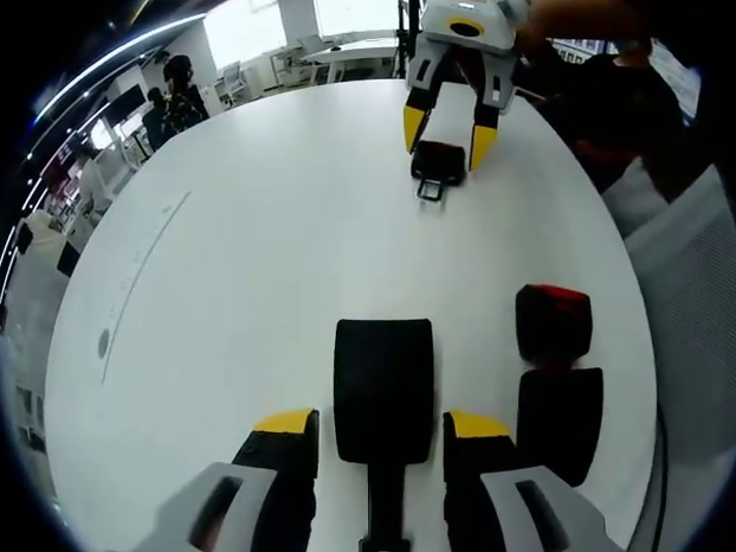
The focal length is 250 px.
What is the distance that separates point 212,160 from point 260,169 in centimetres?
16.0

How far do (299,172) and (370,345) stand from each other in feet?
0.72

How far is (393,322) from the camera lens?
12.5 centimetres

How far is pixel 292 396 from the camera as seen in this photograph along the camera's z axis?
5.39 inches

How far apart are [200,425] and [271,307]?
10.9 cm

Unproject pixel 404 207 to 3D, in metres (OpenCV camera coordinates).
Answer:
(0.030, -0.058, 0.207)

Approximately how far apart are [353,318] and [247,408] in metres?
0.10

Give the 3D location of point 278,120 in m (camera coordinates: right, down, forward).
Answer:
(-0.167, -0.290, 0.378)

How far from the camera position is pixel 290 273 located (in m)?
0.18

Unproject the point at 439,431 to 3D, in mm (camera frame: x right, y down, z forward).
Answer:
(40, 87, 117)

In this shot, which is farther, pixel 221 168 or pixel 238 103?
pixel 238 103

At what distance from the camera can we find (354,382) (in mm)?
111

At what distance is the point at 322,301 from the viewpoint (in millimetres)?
169

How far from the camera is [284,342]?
0.512 ft

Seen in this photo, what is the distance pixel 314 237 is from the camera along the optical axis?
201 mm

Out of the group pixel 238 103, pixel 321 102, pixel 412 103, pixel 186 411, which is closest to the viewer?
pixel 186 411

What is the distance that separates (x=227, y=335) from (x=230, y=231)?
113 mm

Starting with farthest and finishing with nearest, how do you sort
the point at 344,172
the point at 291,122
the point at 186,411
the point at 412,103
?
the point at 291,122 > the point at 344,172 > the point at 412,103 > the point at 186,411

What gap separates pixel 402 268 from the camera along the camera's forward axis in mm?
175

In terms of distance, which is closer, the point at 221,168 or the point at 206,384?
the point at 206,384

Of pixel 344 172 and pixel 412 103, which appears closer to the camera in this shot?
pixel 412 103

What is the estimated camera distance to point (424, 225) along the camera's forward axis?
195mm

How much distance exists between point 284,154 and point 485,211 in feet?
0.83
